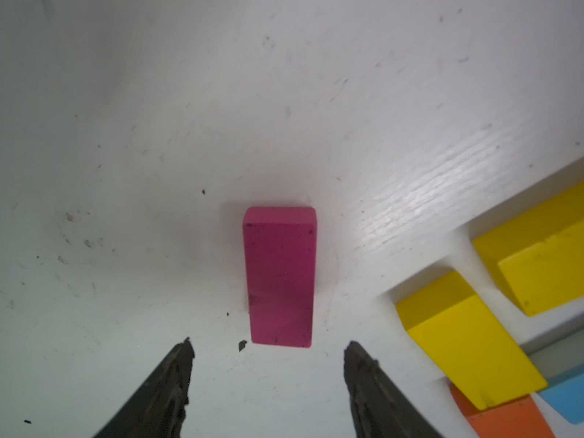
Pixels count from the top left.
Operator: I need the approach-axis distance from the fingertips to the magenta block. [cm] Round it.
Robot: I'd say 2 centimeters.
Operator: To aim at the magenta block, where should the TCP go, across and up or down? [cm] Round it.
Robot: 0 centimeters right and 2 centimeters up, then it's aligned.
